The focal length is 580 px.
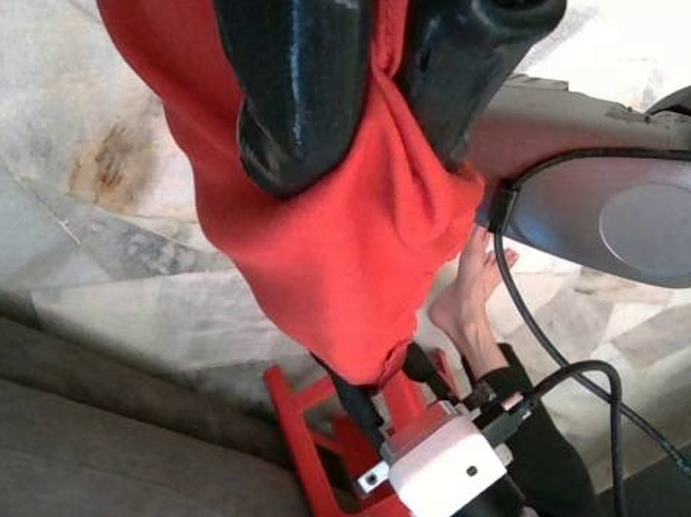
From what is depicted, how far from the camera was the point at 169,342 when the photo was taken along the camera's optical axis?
3.870 ft

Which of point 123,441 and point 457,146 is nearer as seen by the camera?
point 457,146

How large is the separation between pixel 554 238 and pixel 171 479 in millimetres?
827

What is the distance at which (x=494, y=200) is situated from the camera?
1.039ft

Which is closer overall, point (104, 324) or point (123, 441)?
point (123, 441)

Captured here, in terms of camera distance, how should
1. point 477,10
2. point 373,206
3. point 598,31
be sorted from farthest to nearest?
point 598,31 → point 373,206 → point 477,10

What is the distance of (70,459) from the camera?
819 millimetres

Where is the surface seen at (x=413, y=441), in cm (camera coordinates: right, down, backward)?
(3.3, 8.9, -28.6)

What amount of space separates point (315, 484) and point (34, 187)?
75.5 centimetres

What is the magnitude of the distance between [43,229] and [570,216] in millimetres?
885

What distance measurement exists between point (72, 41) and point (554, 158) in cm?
71.3

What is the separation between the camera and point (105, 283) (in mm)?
1034

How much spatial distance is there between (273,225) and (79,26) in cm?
80.6

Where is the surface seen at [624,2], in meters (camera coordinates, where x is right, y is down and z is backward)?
(0.473, -0.435, -0.968)

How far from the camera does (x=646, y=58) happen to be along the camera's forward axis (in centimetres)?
105.9

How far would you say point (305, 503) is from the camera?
115.7 centimetres

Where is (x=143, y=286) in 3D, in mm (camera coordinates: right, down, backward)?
(-377, 52, -1061)

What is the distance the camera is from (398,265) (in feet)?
0.337

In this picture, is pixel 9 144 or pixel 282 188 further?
pixel 9 144

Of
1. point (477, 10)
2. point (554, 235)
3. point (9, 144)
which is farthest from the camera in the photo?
point (9, 144)

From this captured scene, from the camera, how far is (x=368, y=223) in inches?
3.25

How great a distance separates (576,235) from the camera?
11.60 inches

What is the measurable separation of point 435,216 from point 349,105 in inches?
0.89
